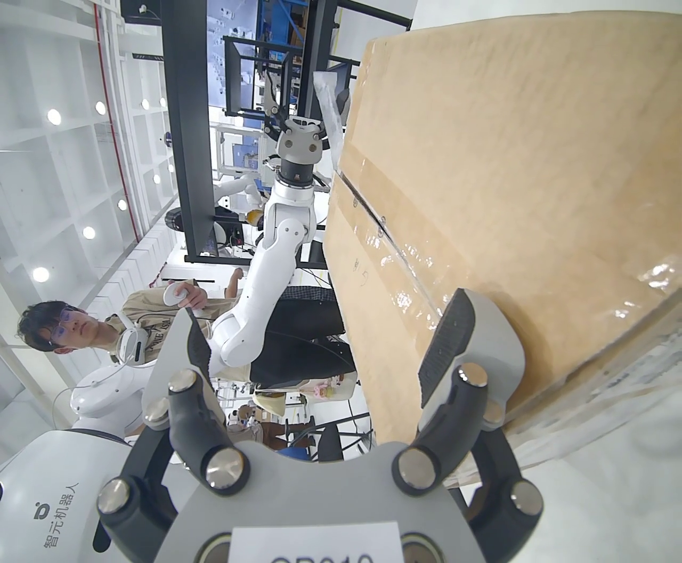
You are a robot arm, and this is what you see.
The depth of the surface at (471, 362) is 2.8 in.
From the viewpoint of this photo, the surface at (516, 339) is 3.0 in away.
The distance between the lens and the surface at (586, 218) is 3.1 in.
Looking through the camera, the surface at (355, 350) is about 9.6 in away.
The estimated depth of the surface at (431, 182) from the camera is 5.1 in.
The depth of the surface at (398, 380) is 6.9 in.
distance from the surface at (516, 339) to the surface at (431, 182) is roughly 3.4 in
